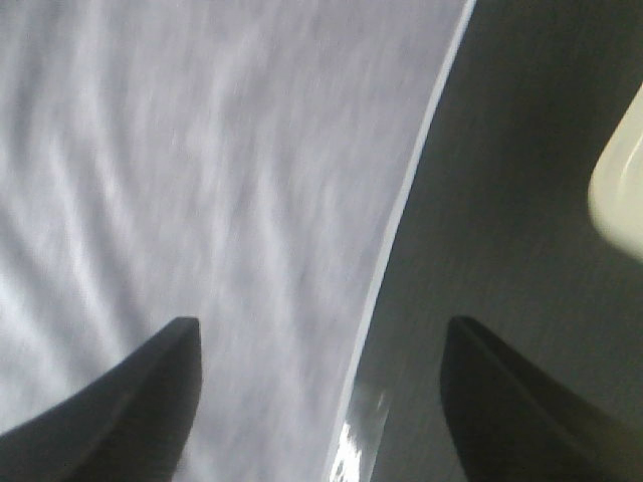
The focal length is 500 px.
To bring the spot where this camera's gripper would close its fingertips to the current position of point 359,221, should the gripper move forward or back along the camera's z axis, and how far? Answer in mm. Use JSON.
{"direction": "forward", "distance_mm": 172}

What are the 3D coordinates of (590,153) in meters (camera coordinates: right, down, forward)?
(0.151, -0.040, 0.285)

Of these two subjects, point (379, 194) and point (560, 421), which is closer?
point (560, 421)

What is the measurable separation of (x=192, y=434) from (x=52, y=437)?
263mm

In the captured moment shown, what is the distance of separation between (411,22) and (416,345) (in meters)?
0.185

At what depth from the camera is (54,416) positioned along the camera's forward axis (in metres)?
0.076

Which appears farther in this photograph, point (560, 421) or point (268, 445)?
point (268, 445)

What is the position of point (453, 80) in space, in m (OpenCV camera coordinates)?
(0.074, -0.080, 0.282)

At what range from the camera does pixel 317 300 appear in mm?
299

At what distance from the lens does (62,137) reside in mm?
292

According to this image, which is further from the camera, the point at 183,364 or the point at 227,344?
the point at 227,344

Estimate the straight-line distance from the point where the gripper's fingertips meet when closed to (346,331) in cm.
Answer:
18.4

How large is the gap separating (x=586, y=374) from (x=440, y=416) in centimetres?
8.9

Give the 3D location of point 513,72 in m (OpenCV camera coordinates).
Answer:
(0.107, -0.084, 0.281)

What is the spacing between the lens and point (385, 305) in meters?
0.298

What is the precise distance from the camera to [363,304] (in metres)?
0.298

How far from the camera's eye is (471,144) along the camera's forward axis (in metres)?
0.286

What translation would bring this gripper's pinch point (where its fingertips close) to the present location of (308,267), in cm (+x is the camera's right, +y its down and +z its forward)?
(-0.8, -0.5, 17.6)

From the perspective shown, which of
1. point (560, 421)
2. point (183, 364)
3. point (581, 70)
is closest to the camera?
point (560, 421)

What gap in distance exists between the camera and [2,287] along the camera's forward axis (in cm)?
30.2

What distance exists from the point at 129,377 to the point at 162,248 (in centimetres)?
21.9

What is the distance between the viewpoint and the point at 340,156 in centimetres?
28.9

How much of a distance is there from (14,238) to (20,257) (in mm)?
12

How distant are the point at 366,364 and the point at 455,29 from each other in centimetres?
19.8

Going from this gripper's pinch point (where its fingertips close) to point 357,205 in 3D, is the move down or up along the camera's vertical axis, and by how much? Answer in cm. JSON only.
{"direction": "up", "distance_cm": 4.2}

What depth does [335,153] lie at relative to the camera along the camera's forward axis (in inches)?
11.36

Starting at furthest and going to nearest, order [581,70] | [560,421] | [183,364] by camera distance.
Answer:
[581,70]
[183,364]
[560,421]
